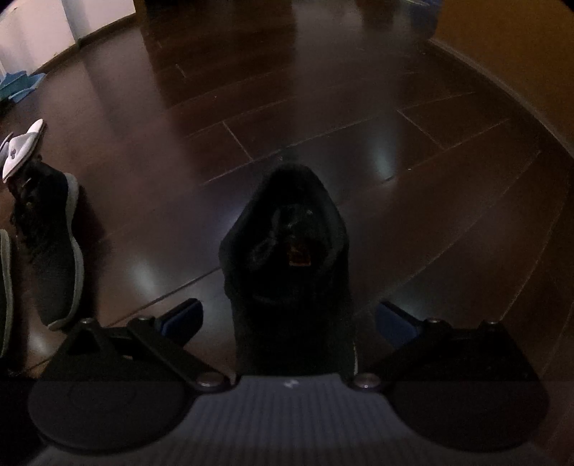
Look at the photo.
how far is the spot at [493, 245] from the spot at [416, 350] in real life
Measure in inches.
14.8

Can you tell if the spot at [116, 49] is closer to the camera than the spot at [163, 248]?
No.

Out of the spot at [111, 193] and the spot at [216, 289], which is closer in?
spot at [216, 289]

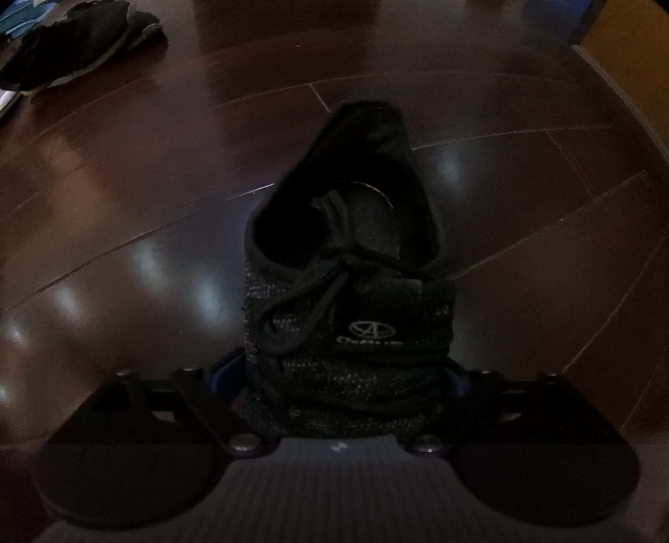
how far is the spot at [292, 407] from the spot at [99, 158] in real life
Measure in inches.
12.8

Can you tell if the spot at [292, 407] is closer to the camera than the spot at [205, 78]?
Yes.

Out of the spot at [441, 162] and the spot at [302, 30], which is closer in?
spot at [441, 162]

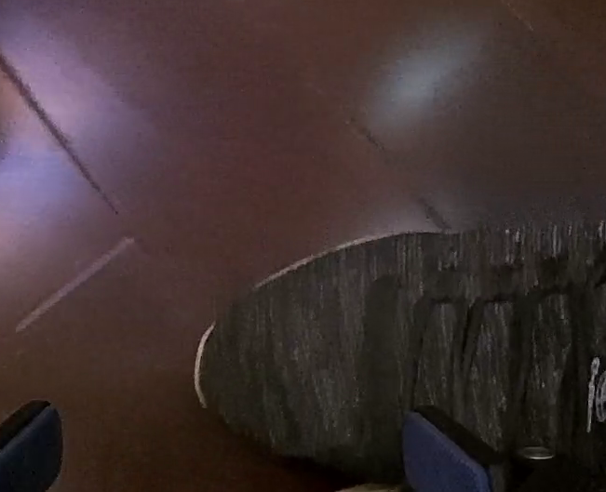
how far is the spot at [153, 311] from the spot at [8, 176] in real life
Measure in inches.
3.9

